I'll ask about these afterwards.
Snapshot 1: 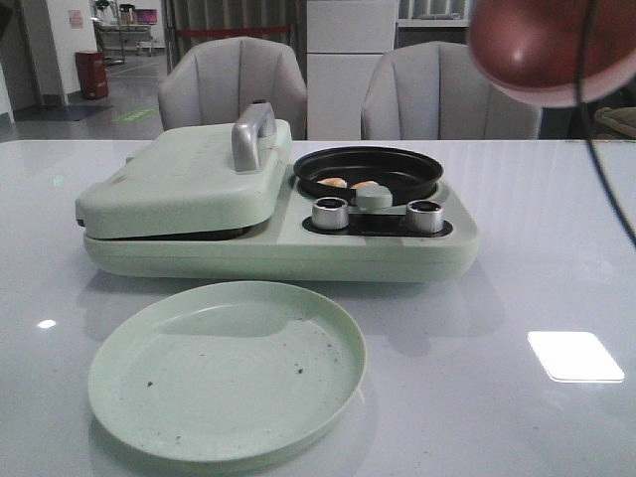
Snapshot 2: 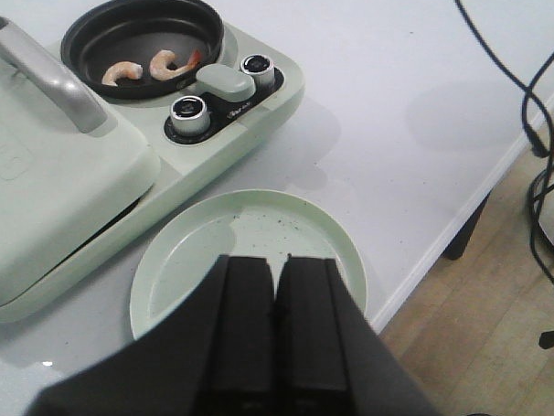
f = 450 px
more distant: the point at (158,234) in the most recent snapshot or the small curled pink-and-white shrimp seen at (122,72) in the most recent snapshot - the small curled pink-and-white shrimp seen at (122,72) in the most recent snapshot
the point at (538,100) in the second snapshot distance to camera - 49.0 centimeters
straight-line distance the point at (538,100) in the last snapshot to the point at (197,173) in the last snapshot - 38.0 centimeters
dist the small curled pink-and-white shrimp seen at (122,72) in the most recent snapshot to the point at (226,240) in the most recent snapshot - 20.4 centimeters
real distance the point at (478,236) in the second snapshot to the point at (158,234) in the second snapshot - 113.2 centimeters
